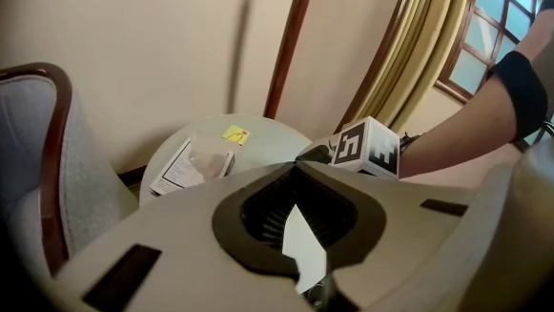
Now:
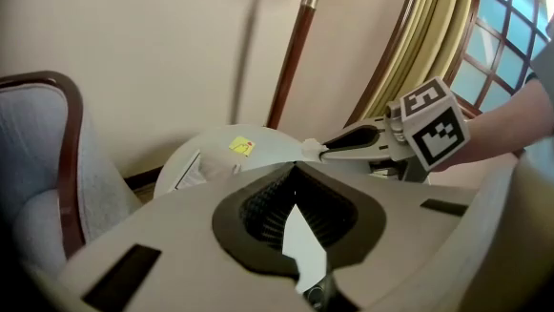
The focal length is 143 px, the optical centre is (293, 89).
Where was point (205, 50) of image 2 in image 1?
[198, 39]
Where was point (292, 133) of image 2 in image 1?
[290, 123]
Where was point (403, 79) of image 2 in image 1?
[403, 67]
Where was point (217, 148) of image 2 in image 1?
[210, 137]
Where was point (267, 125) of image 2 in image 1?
[264, 115]
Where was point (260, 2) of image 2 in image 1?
out of view
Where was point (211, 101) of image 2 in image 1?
[206, 93]
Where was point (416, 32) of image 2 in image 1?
[414, 20]
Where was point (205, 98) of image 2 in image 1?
[200, 90]
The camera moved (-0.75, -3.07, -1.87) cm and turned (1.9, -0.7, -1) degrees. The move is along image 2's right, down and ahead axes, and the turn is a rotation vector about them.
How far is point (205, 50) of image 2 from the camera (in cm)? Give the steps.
Match in image 1: (198, 39)
Lens distortion: too large to triangulate
Depth by eye ~ 55.9 cm
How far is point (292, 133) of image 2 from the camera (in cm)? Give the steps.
Match in image 1: (290, 123)
Lens distortion: small
Corrected for the turn = (290, 123) rotated by (-1.9, 0.7, 1) degrees = (291, 128)
Parallax in y = 128 - 133 = -5 px, too small to triangulate
Depth by eye ~ 108.4 cm
